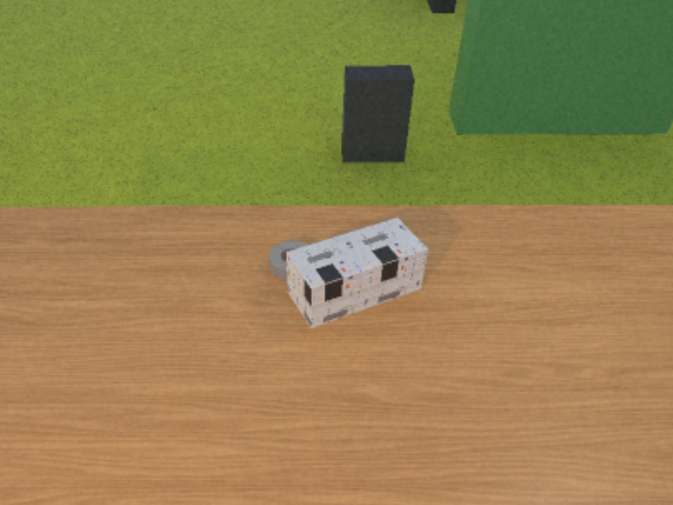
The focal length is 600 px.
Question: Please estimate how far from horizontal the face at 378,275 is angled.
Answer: Roughly 89 deg

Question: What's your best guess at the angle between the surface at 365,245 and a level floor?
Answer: Roughly 0 deg

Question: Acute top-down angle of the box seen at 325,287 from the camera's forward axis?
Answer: Roughly 61 deg

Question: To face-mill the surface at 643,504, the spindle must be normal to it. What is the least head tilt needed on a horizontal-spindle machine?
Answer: Roughly 90 deg

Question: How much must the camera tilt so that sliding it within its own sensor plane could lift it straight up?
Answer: Roughly 41 deg

